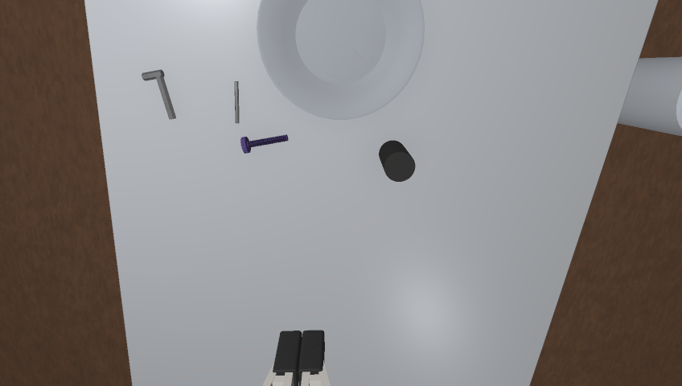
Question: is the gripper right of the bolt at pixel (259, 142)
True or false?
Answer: True

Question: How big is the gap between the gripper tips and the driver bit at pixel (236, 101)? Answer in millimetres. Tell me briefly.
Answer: 332 mm in a straight line.

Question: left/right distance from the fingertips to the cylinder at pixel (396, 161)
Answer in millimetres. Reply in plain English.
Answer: Roughly 78 mm to the right for the cylinder at pixel (396, 161).

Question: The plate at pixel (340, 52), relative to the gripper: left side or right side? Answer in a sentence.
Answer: The answer is right.

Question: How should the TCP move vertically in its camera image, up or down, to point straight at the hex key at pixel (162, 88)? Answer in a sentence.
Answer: It's up.

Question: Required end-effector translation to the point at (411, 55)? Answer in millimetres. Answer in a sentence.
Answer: You'd move 95 mm to the right, 112 mm up and 291 mm forward.

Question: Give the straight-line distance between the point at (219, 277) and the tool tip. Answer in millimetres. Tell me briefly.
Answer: roughly 386 mm

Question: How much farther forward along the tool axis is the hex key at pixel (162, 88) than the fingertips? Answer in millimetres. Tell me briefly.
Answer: 310 mm along the approach axis.

